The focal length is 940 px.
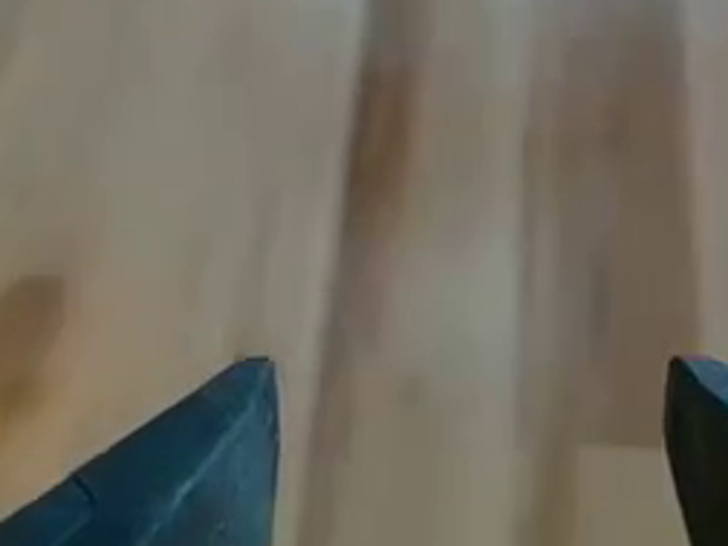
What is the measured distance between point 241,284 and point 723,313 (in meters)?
0.112

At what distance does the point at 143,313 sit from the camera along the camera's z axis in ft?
0.683

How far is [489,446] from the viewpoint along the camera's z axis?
0.659ft

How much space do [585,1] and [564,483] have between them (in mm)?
134

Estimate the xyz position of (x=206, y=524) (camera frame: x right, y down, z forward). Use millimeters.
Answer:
(-12, 20, 76)

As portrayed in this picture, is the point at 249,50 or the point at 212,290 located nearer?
the point at 212,290

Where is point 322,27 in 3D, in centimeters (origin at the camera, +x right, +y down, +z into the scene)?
(-1.1, -6.5, 24.5)

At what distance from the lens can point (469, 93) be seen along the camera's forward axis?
239 millimetres

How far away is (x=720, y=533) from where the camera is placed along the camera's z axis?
0.300 feet

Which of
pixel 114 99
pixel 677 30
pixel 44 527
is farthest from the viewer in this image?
pixel 677 30

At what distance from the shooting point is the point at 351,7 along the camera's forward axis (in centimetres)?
24.9

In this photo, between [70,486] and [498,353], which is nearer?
[70,486]

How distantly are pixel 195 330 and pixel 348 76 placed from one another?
7.7 cm

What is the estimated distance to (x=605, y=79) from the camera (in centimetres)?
24.5

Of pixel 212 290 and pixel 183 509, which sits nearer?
pixel 183 509

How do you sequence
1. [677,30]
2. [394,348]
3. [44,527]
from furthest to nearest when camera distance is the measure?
1. [677,30]
2. [394,348]
3. [44,527]

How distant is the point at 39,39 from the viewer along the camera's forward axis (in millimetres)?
237

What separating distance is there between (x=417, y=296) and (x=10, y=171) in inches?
3.89

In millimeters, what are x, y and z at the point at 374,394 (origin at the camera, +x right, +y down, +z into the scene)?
(2, 26, 204)

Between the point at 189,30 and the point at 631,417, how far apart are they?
0.474 feet

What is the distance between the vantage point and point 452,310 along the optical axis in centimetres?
21.4

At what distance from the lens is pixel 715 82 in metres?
0.247
